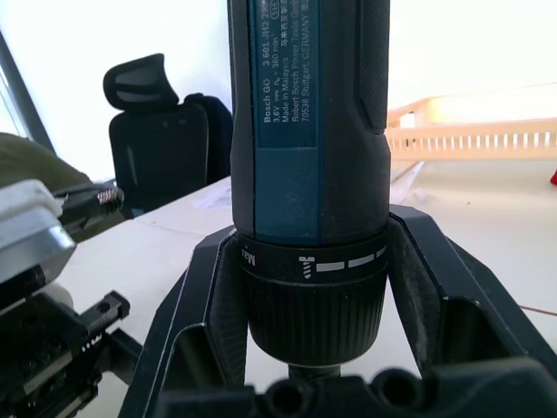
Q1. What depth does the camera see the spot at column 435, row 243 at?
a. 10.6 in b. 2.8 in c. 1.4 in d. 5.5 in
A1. b

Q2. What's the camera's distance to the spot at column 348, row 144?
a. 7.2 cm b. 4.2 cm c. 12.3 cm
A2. a

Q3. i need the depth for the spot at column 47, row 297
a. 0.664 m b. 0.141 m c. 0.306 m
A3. b

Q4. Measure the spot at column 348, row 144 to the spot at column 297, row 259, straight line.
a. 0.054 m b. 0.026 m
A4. b

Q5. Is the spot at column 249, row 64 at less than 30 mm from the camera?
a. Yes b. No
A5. b

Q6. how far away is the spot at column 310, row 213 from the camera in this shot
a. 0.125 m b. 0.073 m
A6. b

